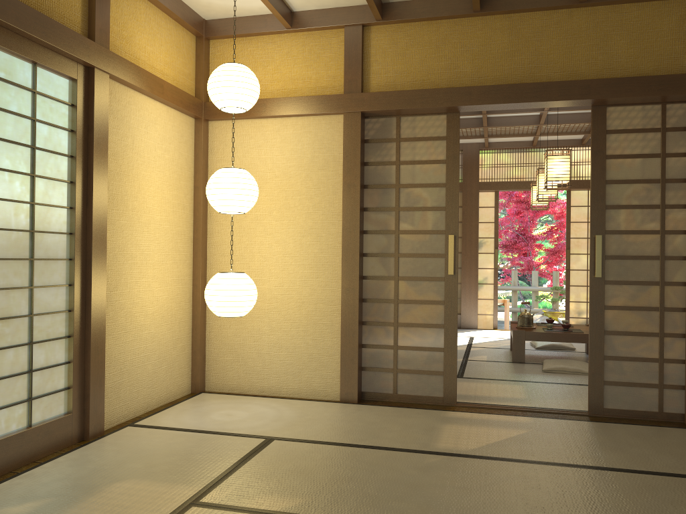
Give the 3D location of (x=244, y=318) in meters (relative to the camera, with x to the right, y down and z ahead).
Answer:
(-0.80, 0.50, 4.81)

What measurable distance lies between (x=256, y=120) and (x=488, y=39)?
6.18 ft

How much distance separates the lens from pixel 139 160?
4.08 meters

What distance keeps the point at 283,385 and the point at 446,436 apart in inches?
60.4

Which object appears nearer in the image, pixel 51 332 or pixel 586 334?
pixel 51 332

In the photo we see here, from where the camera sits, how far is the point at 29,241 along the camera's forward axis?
316cm

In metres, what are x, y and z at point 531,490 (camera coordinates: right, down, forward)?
(0.90, 1.11, 2.82)

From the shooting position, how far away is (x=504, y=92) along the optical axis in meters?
4.26

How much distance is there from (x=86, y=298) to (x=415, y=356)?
94.3 inches

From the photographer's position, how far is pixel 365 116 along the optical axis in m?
4.70

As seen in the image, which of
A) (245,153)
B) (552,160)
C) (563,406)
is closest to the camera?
(563,406)

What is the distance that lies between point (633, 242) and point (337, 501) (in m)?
2.87

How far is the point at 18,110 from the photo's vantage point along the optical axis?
3.08 metres

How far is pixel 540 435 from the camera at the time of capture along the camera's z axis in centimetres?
373

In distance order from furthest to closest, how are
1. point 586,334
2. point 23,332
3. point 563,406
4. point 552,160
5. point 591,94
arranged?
point 586,334 → point 552,160 → point 563,406 → point 591,94 → point 23,332

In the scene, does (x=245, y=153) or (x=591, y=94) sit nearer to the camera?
(x=591, y=94)

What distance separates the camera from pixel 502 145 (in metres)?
9.42

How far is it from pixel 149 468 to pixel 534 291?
10.1 meters

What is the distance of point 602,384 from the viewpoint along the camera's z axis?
167 inches

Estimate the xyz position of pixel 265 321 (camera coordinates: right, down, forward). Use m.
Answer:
(-0.62, 0.52, 4.77)

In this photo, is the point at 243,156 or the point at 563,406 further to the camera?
the point at 243,156

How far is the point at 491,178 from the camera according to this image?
954 cm

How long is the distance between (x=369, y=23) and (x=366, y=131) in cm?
81
